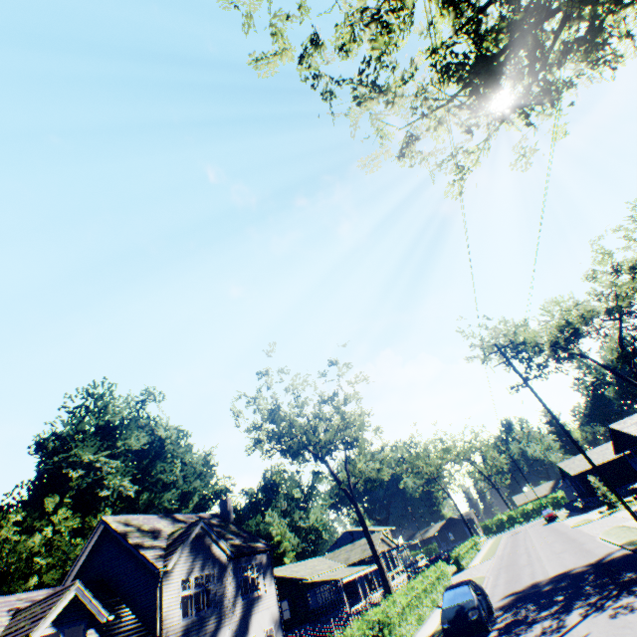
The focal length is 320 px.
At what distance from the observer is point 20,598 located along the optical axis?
52.8 ft

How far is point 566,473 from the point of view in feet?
177

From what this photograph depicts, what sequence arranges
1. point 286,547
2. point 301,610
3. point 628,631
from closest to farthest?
1. point 628,631
2. point 301,610
3. point 286,547

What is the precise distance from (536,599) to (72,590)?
70.2 feet

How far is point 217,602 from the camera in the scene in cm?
1969

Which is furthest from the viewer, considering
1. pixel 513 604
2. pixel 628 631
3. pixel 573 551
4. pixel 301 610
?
pixel 301 610

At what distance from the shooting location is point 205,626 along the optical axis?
1833 centimetres

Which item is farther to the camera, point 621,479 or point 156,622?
point 621,479

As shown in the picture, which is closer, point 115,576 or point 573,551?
point 115,576

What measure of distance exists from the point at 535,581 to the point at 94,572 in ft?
88.7

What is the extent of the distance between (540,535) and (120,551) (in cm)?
4485

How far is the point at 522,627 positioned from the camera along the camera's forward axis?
12.7 metres

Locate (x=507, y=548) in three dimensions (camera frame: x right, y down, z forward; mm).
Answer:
(23336, 28508, 39406)

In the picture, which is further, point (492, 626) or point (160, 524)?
point (160, 524)

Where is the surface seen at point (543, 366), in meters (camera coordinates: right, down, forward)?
(18.75, 4.01, 26.48)

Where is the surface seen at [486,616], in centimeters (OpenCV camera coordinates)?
(743, 1321, 1411)

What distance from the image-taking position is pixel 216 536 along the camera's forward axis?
847 inches

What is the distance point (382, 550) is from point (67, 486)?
138 ft

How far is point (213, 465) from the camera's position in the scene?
5978cm

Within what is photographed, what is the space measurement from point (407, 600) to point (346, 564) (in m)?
27.1

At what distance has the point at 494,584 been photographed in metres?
22.4

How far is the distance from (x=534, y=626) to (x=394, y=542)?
42.5 metres

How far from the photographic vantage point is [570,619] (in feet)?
38.0
